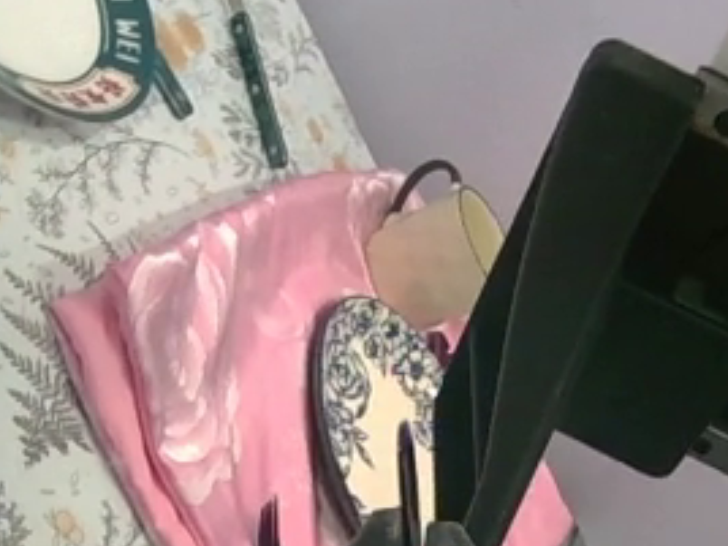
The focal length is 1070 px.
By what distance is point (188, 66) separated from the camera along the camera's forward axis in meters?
0.689

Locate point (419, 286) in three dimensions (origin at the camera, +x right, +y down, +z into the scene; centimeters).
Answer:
(4.1, 1.1, 78.2)

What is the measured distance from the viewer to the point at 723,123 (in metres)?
0.200

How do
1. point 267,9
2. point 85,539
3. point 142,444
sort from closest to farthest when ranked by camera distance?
point 85,539 < point 142,444 < point 267,9

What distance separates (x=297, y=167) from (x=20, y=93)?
296 millimetres

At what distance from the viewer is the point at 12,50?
53.1 centimetres

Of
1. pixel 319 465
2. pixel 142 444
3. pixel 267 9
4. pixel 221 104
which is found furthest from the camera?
pixel 267 9

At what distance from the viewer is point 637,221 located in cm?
19.5

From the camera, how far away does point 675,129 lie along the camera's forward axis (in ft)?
0.624

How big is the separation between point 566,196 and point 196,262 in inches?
14.54

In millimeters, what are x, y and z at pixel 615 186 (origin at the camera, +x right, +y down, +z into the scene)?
(46, -16, 195)

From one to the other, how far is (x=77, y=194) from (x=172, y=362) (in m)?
0.099

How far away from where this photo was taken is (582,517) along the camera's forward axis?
977 millimetres

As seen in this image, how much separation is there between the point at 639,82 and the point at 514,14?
28.52 inches

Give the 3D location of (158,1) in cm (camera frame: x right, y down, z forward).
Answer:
(-12.6, -16.6, 69.3)

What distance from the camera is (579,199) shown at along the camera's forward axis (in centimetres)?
19.7

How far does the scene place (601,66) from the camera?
192 millimetres

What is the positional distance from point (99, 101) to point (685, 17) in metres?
0.497

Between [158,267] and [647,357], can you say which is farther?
[158,267]

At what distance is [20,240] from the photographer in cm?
48.8

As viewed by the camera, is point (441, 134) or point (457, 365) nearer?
point (457, 365)

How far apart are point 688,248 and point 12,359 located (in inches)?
12.56

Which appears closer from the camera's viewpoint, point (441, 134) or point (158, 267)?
point (158, 267)
